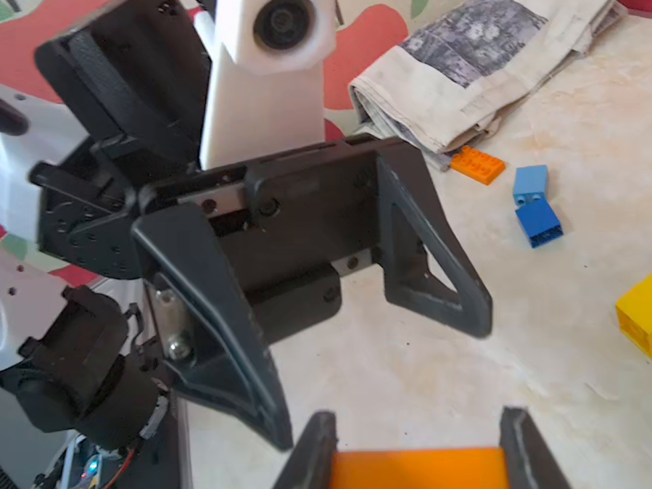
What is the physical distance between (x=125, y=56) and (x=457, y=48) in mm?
530

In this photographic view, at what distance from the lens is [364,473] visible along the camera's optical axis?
3.21 inches

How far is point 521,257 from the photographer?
435mm

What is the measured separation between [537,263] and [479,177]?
13.5cm

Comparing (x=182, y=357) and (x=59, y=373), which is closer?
(x=182, y=357)

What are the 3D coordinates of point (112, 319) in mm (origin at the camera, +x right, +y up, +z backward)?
(-174, -53, -464)

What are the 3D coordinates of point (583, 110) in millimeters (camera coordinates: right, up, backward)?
(303, 145, -515)

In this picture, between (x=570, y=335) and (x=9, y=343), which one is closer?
(x=570, y=335)

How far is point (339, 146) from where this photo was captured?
0.183 m

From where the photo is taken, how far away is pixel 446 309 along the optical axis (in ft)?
0.629

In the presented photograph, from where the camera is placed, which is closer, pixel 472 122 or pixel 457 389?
pixel 457 389

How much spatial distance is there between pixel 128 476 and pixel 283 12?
467 mm

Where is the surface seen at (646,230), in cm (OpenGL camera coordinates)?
(27.7, 1.0, -38.3)

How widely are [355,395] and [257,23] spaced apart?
35.6cm

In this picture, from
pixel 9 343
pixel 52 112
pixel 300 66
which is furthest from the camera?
pixel 9 343

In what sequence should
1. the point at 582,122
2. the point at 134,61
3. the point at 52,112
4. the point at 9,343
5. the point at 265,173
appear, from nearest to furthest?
the point at 265,173 → the point at 134,61 → the point at 52,112 → the point at 9,343 → the point at 582,122

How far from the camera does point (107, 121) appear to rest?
227 mm

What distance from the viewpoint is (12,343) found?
394mm

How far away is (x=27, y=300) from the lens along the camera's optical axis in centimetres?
40.6

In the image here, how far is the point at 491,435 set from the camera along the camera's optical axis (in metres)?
0.355

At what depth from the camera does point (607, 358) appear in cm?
34.0

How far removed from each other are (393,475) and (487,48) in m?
0.642

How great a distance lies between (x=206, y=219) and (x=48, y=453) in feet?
1.692
